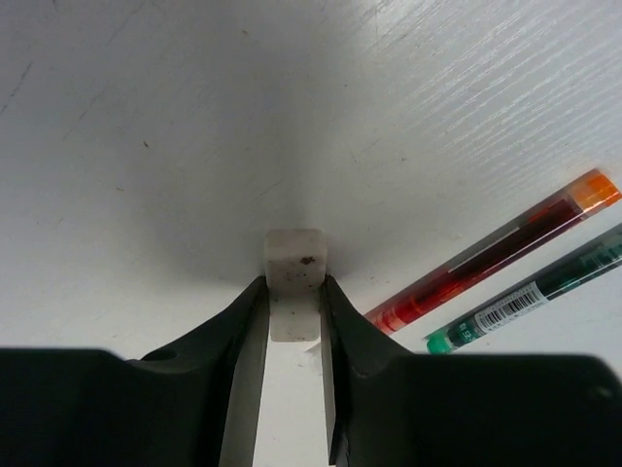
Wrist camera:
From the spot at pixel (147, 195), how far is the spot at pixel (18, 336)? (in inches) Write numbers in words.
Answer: four inches
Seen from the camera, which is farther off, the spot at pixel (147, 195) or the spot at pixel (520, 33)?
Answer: the spot at pixel (147, 195)
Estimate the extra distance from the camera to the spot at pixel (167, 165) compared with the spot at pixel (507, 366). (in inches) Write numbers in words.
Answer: three inches
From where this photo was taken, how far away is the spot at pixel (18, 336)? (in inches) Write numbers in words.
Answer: seven inches
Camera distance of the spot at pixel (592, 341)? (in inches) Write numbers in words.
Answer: eight inches
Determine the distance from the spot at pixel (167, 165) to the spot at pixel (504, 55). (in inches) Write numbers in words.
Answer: four inches
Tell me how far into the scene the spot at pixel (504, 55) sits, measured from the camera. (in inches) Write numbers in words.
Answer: four inches
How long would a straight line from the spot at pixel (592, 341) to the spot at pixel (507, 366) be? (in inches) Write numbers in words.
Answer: eight inches
